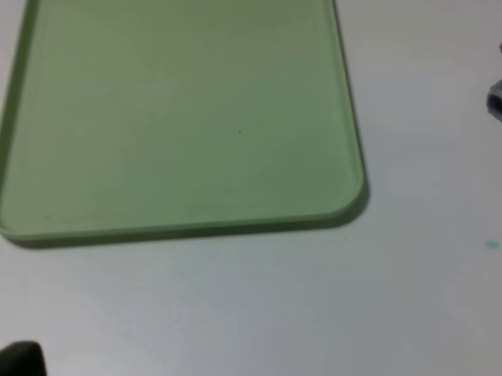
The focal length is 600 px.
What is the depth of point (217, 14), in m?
0.536
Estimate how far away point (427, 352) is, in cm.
37.1
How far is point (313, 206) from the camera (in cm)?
42.7
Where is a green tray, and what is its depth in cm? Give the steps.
Position in the image: (179, 110)
Opposite edges: (1, 119), (355, 119)
Apparent size = 355 - 1 = 354 px
Real size ≈ 27.5 cm
Distance = focal length × real size / apparent size = 600 × 27.5 / 354 = 46.6 cm
